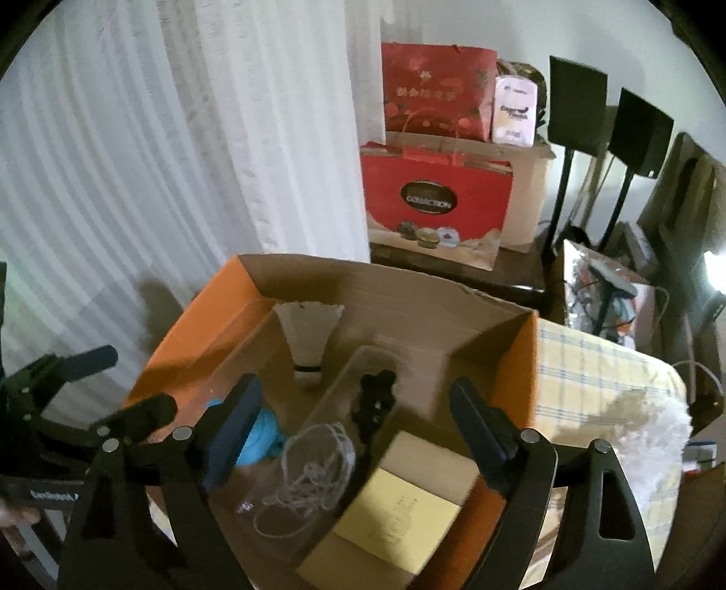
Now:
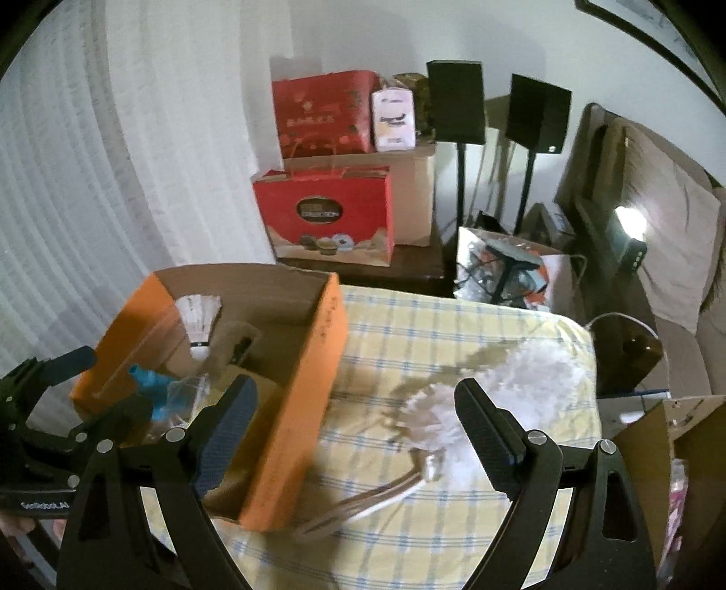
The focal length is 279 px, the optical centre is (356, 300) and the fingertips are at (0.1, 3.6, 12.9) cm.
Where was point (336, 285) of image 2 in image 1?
[538, 328]
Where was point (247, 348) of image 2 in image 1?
[392, 386]
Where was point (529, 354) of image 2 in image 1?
[651, 406]
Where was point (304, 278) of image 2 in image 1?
[484, 305]
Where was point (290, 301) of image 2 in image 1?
[454, 328]
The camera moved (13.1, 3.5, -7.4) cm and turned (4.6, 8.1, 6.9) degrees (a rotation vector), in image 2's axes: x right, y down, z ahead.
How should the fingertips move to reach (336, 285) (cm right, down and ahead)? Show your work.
Match in image 1: (538, 328)
Lens distortion: too large to triangulate
Depth ≈ 27.2 cm
Right of the camera = (x − centre x) × depth ÷ focal length = (336 − 356) × 27.2 ÷ 279 = -1.9 cm
Down from the camera = (y − centre y) × depth ÷ focal length = (285 − 300) × 27.2 ÷ 279 = -1.5 cm
From the fingertips = (right, down, depth) − fingertips = (-1.9, -1.5, 27.2) − (0.1, 3.6, 12.9) = (-2.0, -5.1, 14.3) cm
Is that point where the fingertips would close? no
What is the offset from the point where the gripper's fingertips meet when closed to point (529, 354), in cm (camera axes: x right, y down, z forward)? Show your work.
Match in image 1: (651, 406)
Lens distortion: too large to triangulate
Depth ≈ 22.8 cm
Right of the camera ≈ 16.7 cm
Down from the camera ≈ 5.1 cm
From the fingertips = (right, down, depth) − fingertips = (16.7, 5.1, 22.8) − (0.1, 3.6, 12.9) = (16.6, 1.5, 9.9) cm
Is that point where the fingertips would close? no
